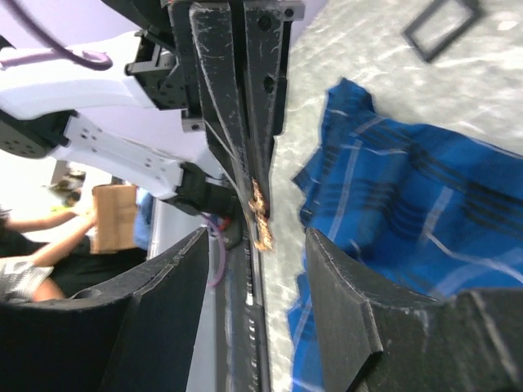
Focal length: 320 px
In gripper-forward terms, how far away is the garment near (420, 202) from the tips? Approximately 0.099 m.
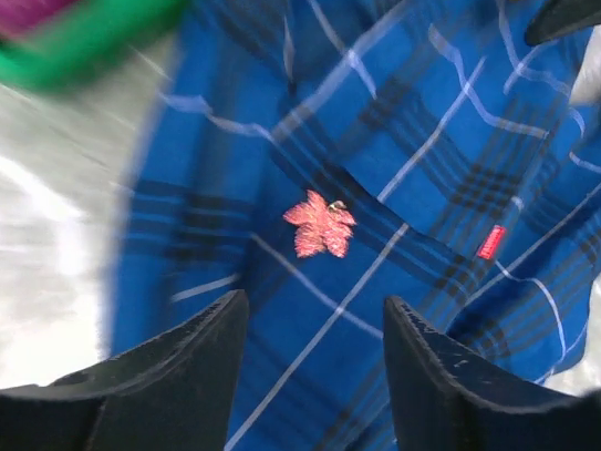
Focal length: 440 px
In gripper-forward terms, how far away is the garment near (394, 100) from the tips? Approximately 0.179 m.
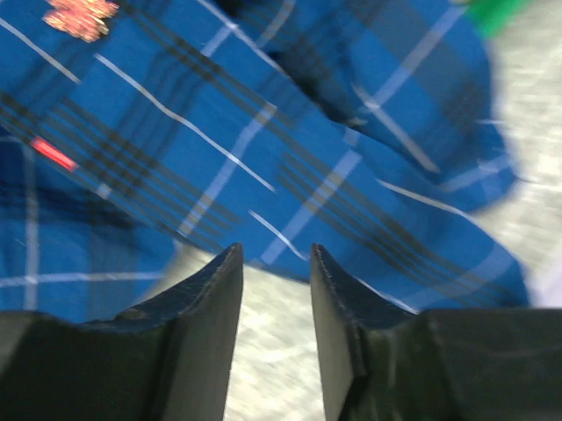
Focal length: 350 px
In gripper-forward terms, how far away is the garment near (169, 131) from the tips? Approximately 0.118 m.
